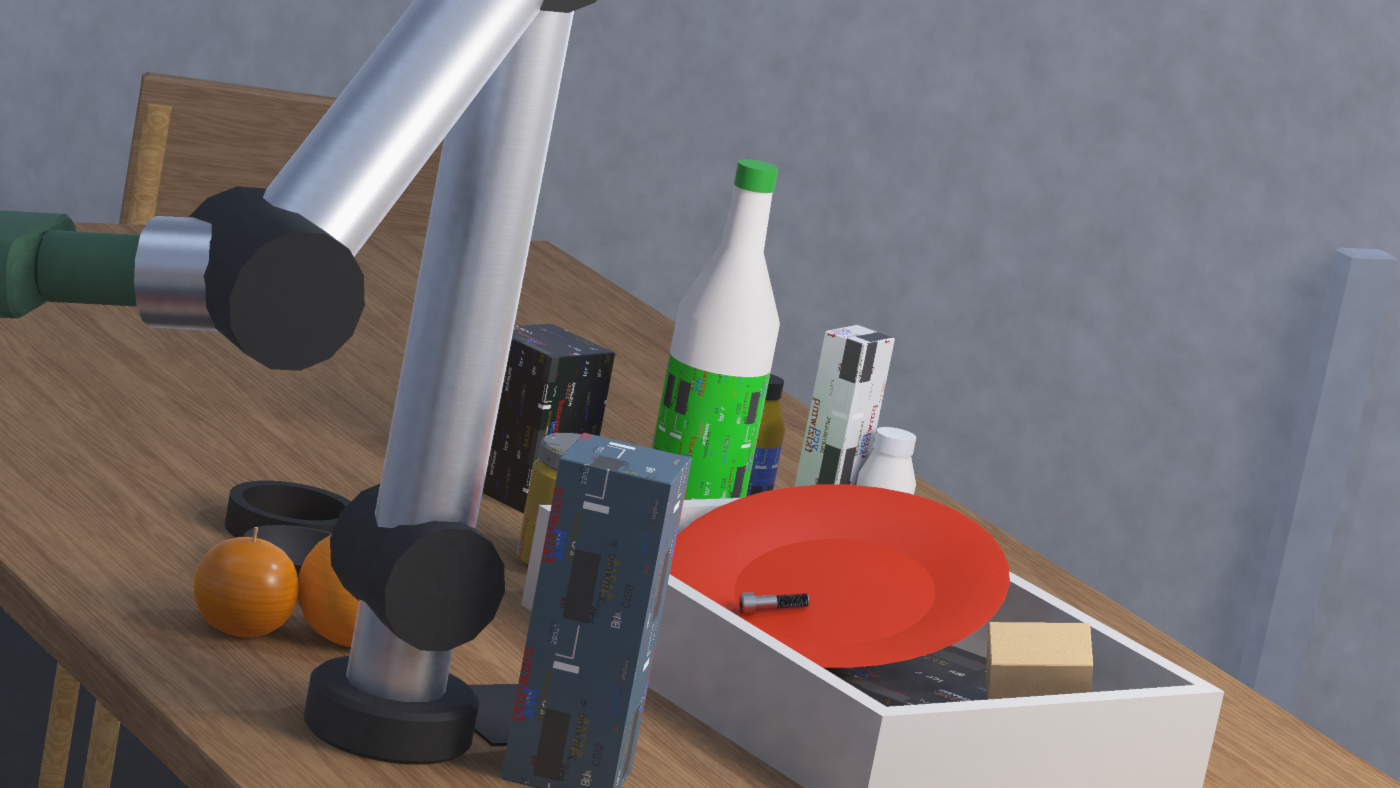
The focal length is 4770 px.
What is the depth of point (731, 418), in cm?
351.3
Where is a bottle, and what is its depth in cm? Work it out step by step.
Position in the image: (724, 350)
Edges: (693, 499), (758, 161)
Size in pixels = sqrt((758 - 693)^2 + (499 - 161)^2) = 344 px
True size ≈ 25.5 cm
Depth = focal length * true size / size in pixels = 4770 * 25.5 / 344 = 353.6 cm
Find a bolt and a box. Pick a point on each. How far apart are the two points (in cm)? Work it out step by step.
Bolt: at (770, 602), depth ≈ 330.9 cm
Box: at (1038, 659), depth ≈ 319.5 cm
Offset across the image ≈ 18.1 cm
Depth offset = 330.9 - 319.5 = 11.4 cm
Total distance = sqrt(offset across the image^2 + depth offset^2) = sqrt(18.1^2 + 11.4^2) = 21.4 cm
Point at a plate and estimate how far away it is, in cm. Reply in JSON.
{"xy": [850, 570], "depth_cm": 336.3}
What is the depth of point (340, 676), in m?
3.065
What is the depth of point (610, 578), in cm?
299.4
